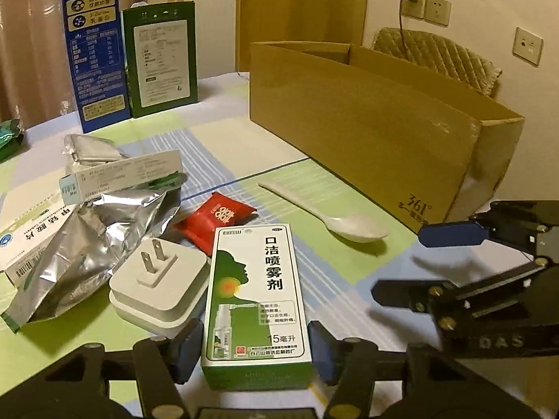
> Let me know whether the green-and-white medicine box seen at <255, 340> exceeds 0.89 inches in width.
yes
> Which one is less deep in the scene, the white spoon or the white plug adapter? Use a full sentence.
Depth-wise, of the white spoon and the white plug adapter, the nearer is the white plug adapter.
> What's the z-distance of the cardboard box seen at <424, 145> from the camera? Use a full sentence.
Relative to the camera, the cardboard box seen at <424, 145> sits at a depth of 8.5 inches.
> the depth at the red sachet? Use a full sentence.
Measured from the camera, the red sachet is 10.0 inches away.
